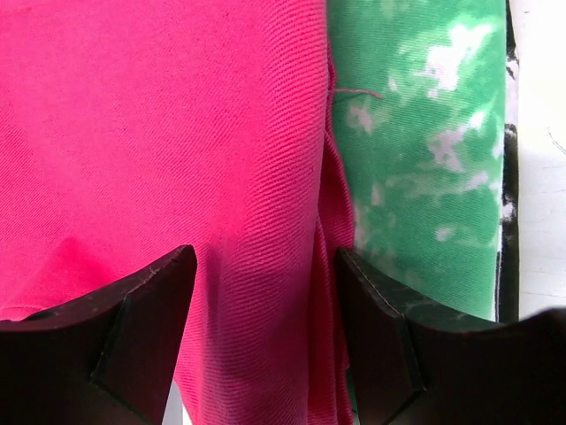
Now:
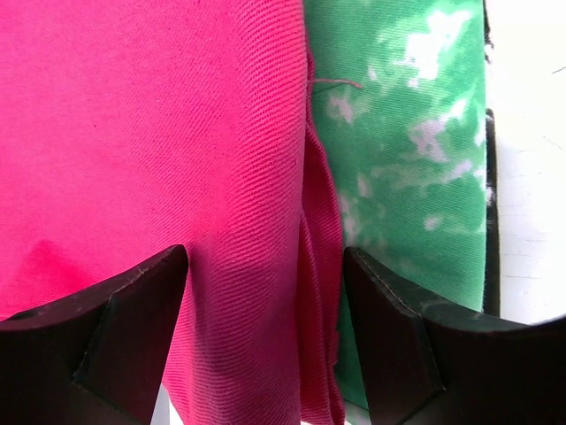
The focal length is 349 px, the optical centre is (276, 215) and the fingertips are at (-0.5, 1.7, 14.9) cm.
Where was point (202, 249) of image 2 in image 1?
[218, 250]
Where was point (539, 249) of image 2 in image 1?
[559, 266]
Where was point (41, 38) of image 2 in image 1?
[80, 47]
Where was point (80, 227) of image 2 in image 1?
[105, 226]
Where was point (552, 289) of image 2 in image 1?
out of view
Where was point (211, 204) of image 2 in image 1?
[230, 207]
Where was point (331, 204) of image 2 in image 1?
[343, 212]
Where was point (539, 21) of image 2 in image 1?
out of view
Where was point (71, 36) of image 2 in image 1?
[107, 45]
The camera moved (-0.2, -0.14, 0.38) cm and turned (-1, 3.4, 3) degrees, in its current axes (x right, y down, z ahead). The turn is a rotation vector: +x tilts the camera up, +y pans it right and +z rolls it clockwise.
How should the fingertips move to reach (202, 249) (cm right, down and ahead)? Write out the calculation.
In image 1: (218, 250)
Lens distortion: small
Corrected for the turn = (218, 250) rotated by (1, -3.4, -3) degrees = (198, 248)
Shift in x = 198 - 202 = -4 px, too small to triangulate
Estimated depth ≈ 13.2 cm
Right of the camera = (x - centre x) * depth / focal length = (202 - 276) * 13.2 / 349 = -2.8 cm
Down from the camera = (y - centre y) * depth / focal length = (249 - 215) * 13.2 / 349 = 1.3 cm
From the fingertips = (right, down, depth) - fingertips = (-2.8, 1.3, 13.2) - (-0.5, 1.7, 14.9) = (-2.3, -0.4, -1.7) cm
Between the fingers? maybe
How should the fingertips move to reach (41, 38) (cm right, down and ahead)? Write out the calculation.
In image 1: (80, 47)
Lens distortion: small
Corrected for the turn = (80, 47) rotated by (1, -3.4, -3) degrees = (41, 45)
Shift in y = 45 - 38 = 7 px, too small to triangulate
Estimated depth ≈ 16.1 cm
Right of the camera ≈ -11.0 cm
Down from the camera ≈ -8.3 cm
From the fingertips = (right, down, depth) - fingertips = (-11.0, -8.3, 16.1) - (-0.5, 1.7, 14.9) = (-10.5, -10.0, 1.2) cm
Between the fingers? no
